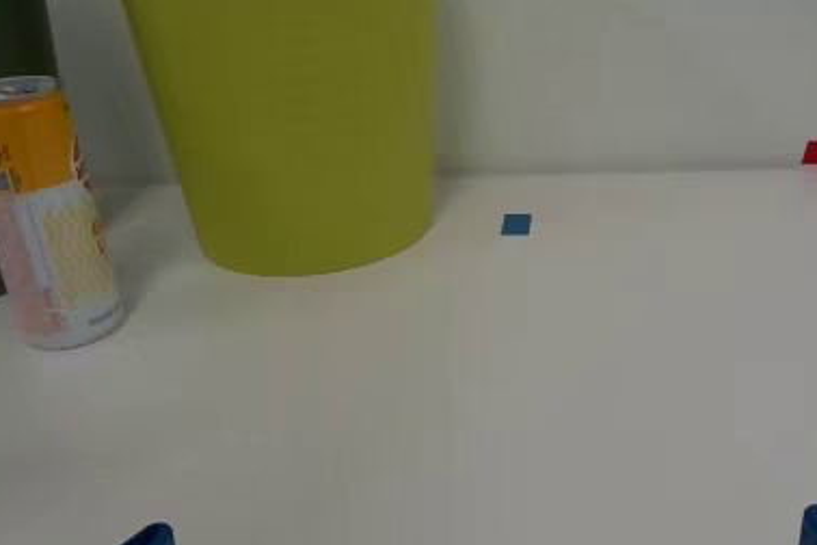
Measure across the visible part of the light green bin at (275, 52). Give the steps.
True span ~ 16.7 cm
Opposite edges: (143, 71), (435, 61)
Span in the image = sqrt((435 - 143)**2 + (71 - 61)**2) = 292 px
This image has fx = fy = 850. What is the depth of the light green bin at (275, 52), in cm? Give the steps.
Distance = focal length * true span / span in the image = 850 * 16.7 / 292 = 48.6 cm
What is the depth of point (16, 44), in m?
0.47
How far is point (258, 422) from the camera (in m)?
0.38
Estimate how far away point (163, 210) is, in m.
0.62
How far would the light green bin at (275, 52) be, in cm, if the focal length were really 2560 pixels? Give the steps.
Distance = focal length * true span / span in the image = 2560 * 16.7 / 292 = 146.4 cm
